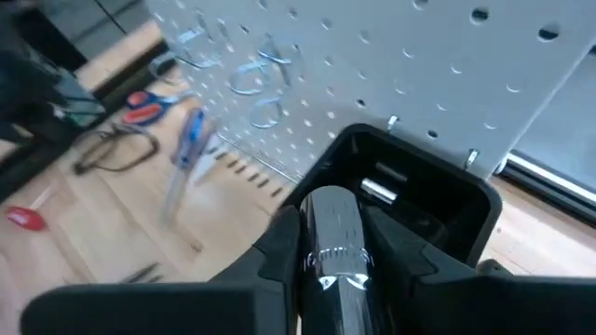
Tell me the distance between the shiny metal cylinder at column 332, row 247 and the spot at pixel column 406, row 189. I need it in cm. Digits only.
13.9

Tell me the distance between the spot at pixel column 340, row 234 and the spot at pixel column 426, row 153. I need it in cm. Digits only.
11.9

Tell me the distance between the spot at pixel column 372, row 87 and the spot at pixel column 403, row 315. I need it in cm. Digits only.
14.4

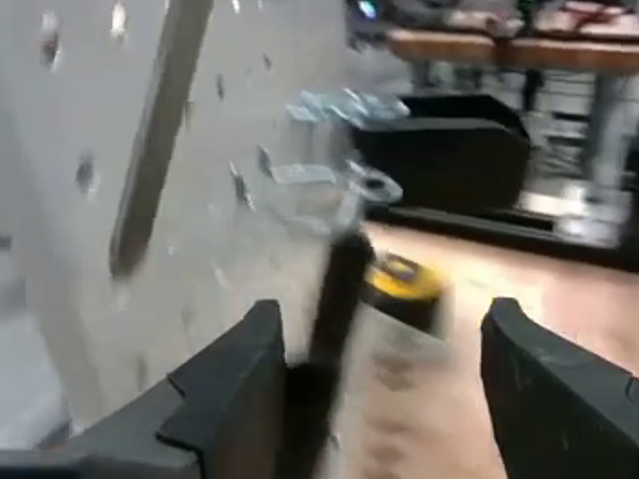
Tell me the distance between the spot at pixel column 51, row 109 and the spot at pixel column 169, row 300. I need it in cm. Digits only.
5.9

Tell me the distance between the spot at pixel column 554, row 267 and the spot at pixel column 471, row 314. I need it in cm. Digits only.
14.1

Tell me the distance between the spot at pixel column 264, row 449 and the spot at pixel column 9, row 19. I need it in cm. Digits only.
8.0

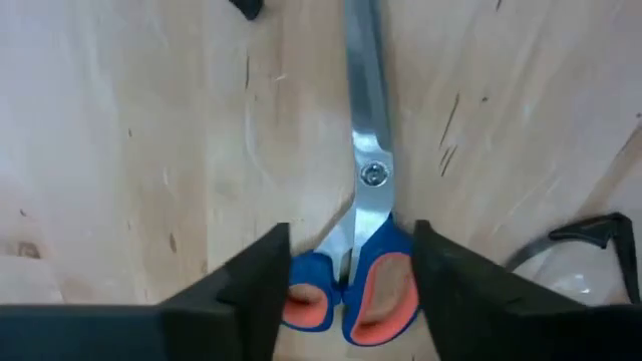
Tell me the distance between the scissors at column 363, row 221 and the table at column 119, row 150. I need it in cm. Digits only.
11.4

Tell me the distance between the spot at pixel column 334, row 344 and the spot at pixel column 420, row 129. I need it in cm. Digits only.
15.4

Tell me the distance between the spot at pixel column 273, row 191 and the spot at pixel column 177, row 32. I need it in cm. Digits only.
7.5

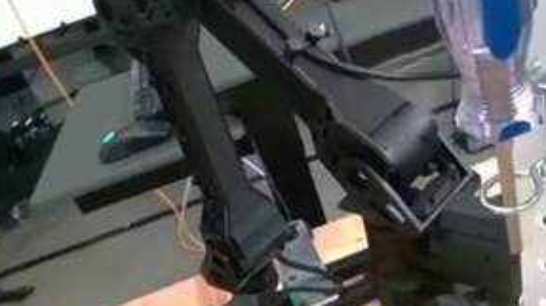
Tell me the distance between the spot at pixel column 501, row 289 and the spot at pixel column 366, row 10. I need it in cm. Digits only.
74.9

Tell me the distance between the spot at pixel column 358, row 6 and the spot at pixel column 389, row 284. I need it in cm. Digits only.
72.6

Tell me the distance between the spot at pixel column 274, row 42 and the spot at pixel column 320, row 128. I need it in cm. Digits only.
7.0

